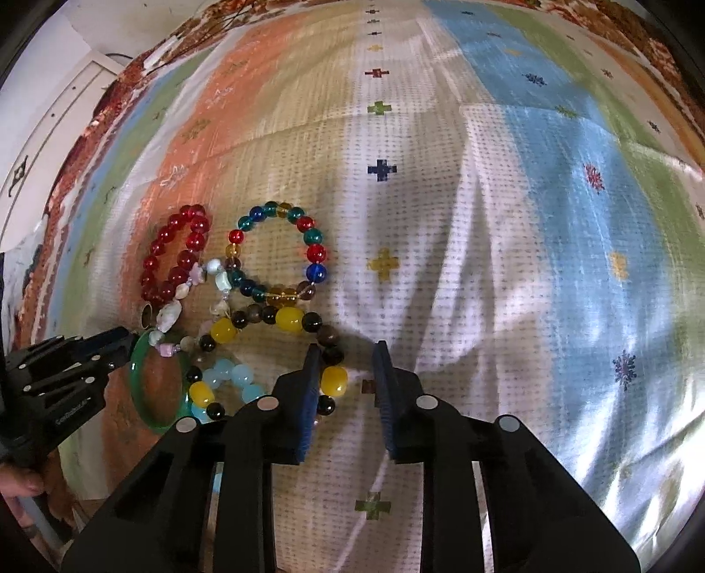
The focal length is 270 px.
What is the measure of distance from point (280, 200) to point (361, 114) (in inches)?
3.29

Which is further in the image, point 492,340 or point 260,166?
point 260,166

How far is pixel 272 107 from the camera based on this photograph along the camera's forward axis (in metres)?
0.188

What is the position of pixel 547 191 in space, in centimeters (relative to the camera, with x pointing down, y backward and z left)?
(-5.4, -11.5, -11.0)

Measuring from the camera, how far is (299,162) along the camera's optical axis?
0.158 m

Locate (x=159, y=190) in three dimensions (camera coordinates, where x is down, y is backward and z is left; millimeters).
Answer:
(-94, -198, 183)

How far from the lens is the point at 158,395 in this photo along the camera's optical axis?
138 mm

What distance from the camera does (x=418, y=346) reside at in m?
0.113

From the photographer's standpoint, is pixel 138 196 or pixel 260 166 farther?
pixel 138 196

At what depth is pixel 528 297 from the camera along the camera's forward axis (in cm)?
10.7

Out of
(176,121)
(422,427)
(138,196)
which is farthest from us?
(176,121)

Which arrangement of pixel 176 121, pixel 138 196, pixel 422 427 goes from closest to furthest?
pixel 422 427 < pixel 138 196 < pixel 176 121

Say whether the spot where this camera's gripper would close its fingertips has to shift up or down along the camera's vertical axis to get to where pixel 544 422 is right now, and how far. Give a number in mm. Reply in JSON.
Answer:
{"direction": "down", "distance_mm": 24}

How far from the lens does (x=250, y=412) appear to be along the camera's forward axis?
0.070 m

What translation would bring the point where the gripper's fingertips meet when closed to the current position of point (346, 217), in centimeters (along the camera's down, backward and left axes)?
(-7.3, -0.8, 0.3)

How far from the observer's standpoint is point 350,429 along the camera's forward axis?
0.108 meters

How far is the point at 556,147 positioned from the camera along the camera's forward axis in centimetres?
11.9

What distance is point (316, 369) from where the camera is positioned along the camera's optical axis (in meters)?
0.098

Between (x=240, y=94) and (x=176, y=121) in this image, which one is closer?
(x=240, y=94)

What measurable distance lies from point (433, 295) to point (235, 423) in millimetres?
93

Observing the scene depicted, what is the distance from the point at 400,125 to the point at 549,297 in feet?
0.437

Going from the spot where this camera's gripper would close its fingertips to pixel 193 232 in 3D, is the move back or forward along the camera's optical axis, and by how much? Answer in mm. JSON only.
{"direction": "forward", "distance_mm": 28}

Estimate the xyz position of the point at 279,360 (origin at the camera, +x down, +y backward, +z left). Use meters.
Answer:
(0.035, -0.127, 0.035)

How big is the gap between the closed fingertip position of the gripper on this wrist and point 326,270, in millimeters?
47

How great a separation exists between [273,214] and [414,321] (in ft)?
0.322

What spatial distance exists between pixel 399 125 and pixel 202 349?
0.591 ft

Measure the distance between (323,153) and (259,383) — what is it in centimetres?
13.9
